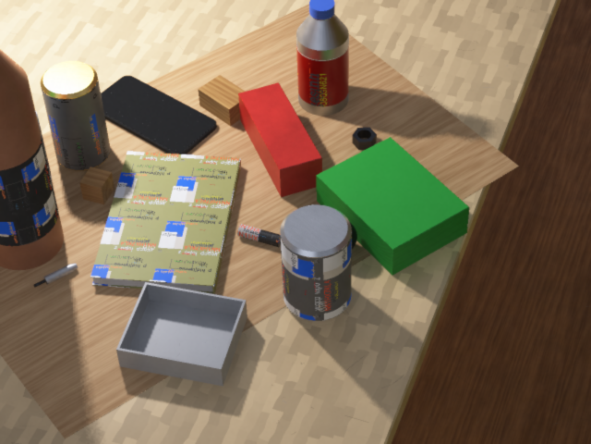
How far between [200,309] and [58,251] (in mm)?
189

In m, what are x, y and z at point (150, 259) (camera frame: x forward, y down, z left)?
(1.459, 0.042, 0.161)

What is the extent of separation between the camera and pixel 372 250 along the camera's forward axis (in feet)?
4.804

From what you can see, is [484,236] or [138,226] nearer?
[138,226]

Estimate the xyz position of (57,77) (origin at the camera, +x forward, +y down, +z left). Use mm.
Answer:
(1511, -166, 274)

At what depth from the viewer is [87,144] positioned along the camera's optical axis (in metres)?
1.547

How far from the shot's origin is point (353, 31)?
1748 mm

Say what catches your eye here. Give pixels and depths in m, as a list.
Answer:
- tray [183, 334]: 1.399 m
- bottle [322, 60]: 1.571 m

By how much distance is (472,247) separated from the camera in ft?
7.633

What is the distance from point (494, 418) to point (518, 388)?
0.072 meters

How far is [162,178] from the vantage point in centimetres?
154.6

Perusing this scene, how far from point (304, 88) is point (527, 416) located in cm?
74.9

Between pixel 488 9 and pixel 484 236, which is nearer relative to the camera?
pixel 488 9

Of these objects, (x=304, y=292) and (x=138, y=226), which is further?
(x=138, y=226)

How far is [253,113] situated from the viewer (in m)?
1.573

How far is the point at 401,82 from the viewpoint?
1.674 metres

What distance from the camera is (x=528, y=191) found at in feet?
7.929

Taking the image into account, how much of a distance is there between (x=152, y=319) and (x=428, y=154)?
0.401 m
